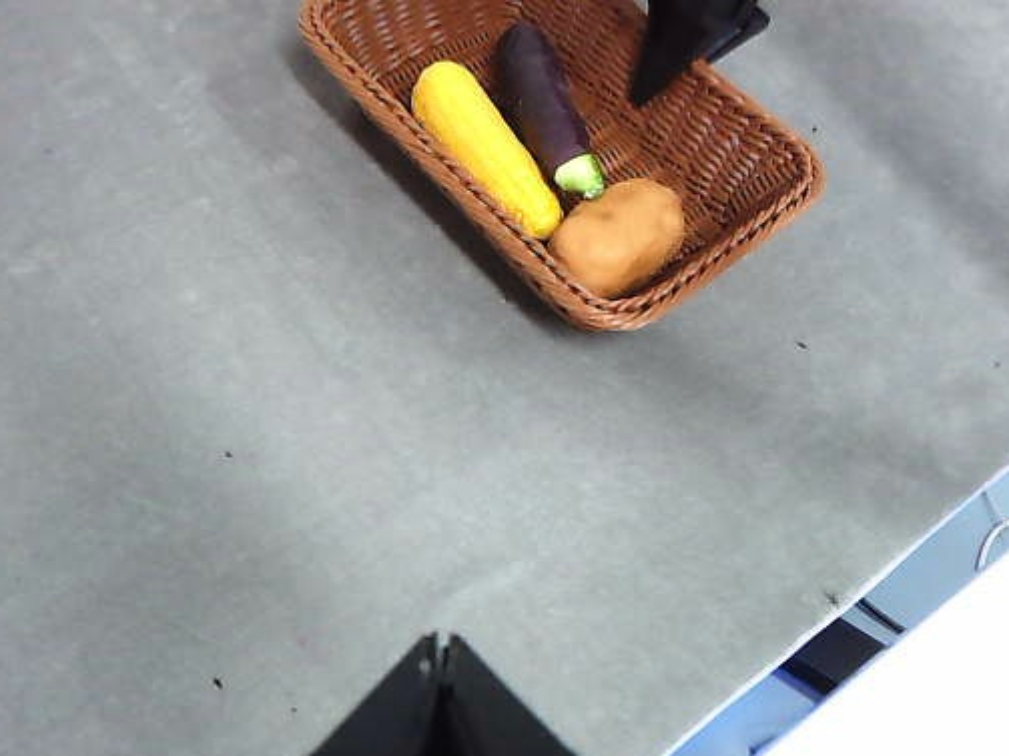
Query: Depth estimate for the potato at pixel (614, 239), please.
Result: 19.7in
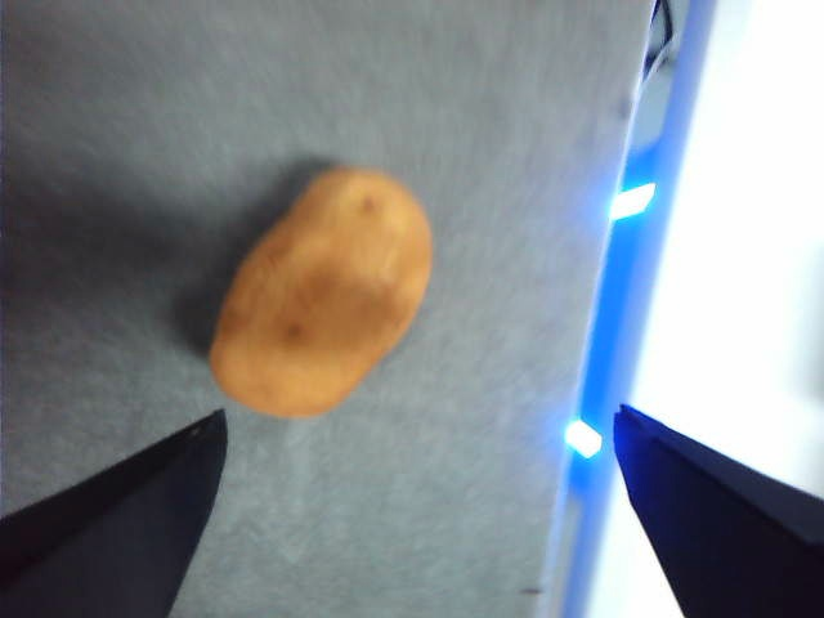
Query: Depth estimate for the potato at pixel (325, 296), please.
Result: 7.7in
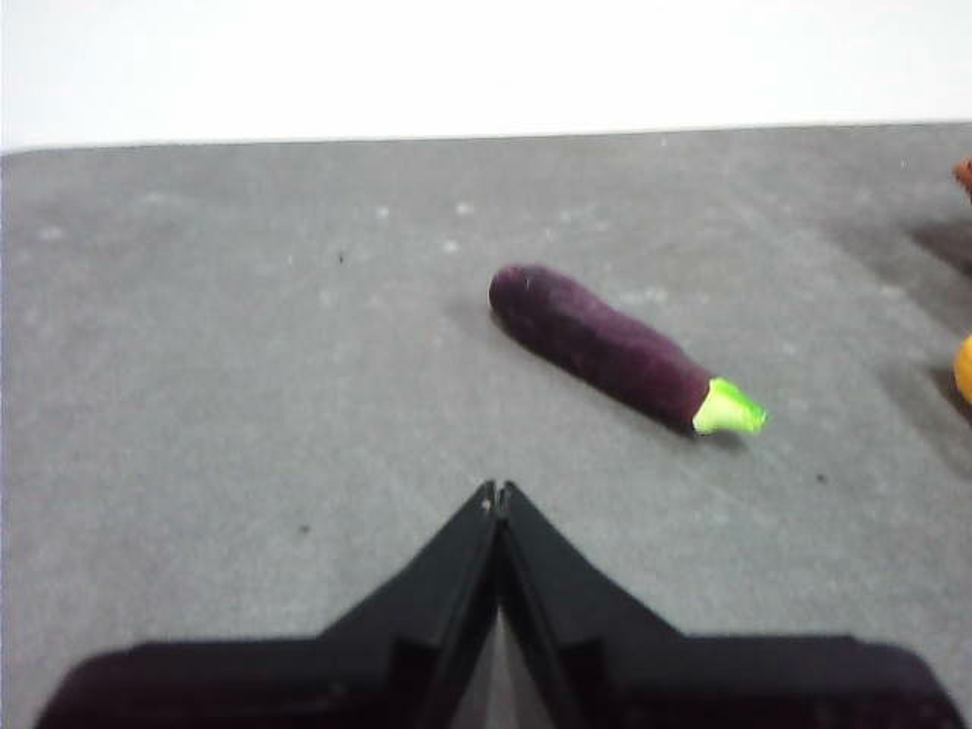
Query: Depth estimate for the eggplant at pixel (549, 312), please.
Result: 14.2in
